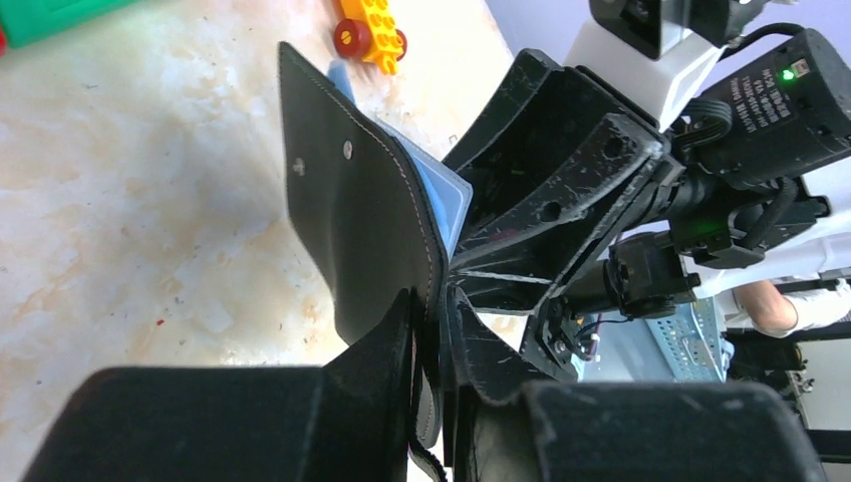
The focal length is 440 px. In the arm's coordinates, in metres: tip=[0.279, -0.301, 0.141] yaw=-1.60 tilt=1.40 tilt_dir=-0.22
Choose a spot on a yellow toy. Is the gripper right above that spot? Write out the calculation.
Yellow toy: pixel (370, 39)
Spot straight below the gripper: (250, 348)
Offset right in the picture ≈ 0.033 m
Offset up in the picture ≈ 0.234 m
Picture right, in the arm's axes = (cos(yaw), sin(yaw)) = (cos(-1.60), sin(-1.60)) = (-0.029, -1.000)
Picture up, in the arm's axes = (-sin(yaw), cos(yaw)) = (1.000, -0.029)
Move = offset right · picture right + offset up · picture up = 0.033 · (-0.029, -1.000) + 0.234 · (1.000, -0.029) = (0.233, -0.040) m
Target = tip + move = (0.279, -0.301) + (0.233, -0.040) = (0.512, -0.341) m
Distance to move = √(0.233² + (-0.040)²) = 0.236 m
Lined up (within 0.02 m)? 0.236 ≥ 0.02, so no
